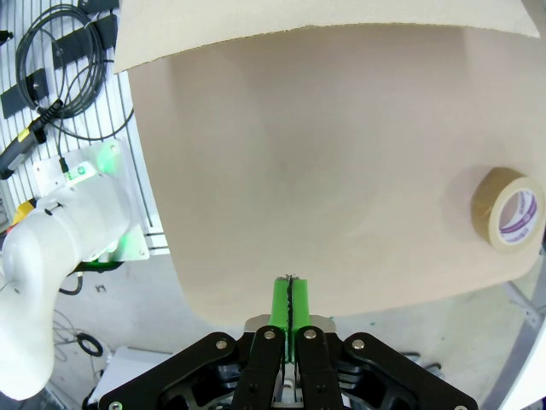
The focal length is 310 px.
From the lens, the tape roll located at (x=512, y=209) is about 0.331 m away.
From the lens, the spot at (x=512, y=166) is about 0.350 m away.
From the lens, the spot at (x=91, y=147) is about 0.499 m away.
